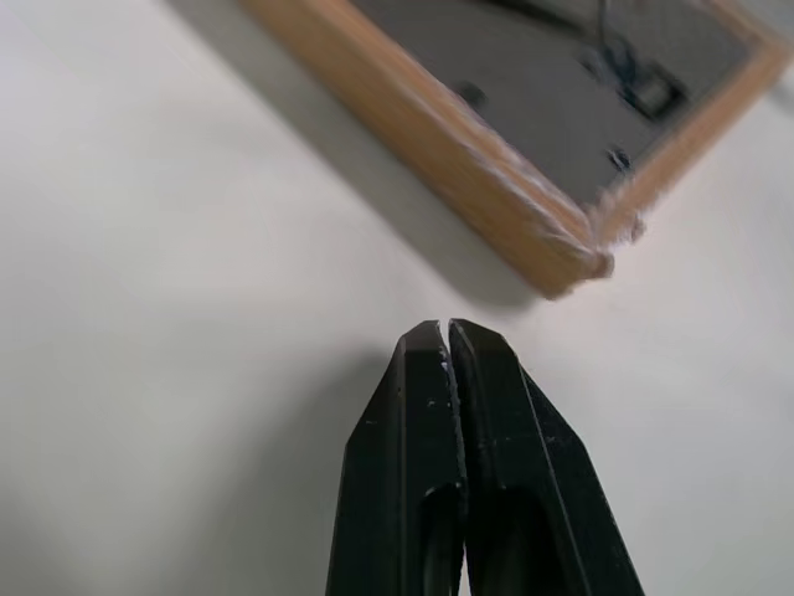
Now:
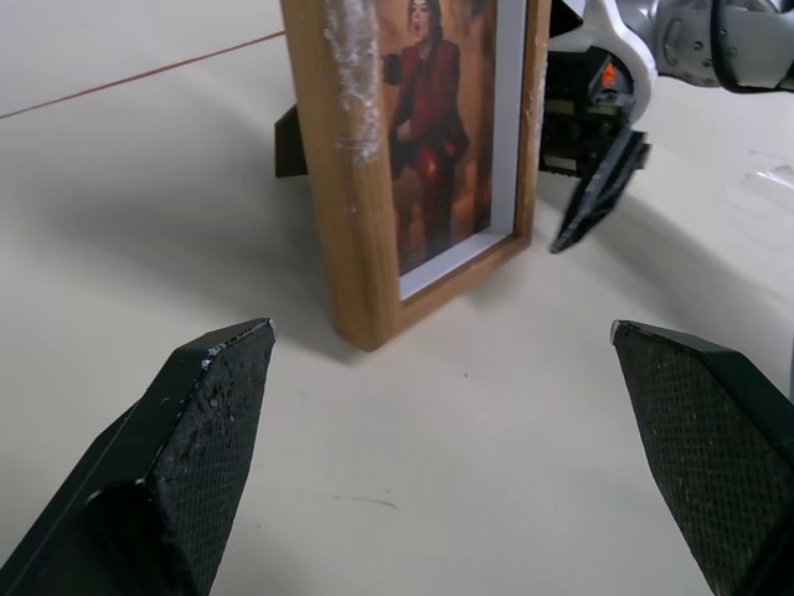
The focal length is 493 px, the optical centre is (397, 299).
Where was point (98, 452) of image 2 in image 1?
on the gripper
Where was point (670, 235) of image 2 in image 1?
out of view
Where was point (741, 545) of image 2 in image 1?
on the gripper
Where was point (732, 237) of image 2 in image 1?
out of view
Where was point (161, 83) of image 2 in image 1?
out of view
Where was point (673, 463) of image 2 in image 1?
on the gripper
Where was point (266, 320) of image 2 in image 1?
on the gripper
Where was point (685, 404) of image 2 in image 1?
on the gripper
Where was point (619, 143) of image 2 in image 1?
out of view
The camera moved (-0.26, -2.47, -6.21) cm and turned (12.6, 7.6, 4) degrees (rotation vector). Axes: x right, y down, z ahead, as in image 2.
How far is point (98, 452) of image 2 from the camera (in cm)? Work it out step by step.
Same point in image 1: it moves with the camera, so can't triangulate
Depth by eye ≈ 6.0 cm
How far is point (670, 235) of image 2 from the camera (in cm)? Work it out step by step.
Same point in image 1: out of view, so can't triangulate
Depth by eye ≈ 31.5 cm
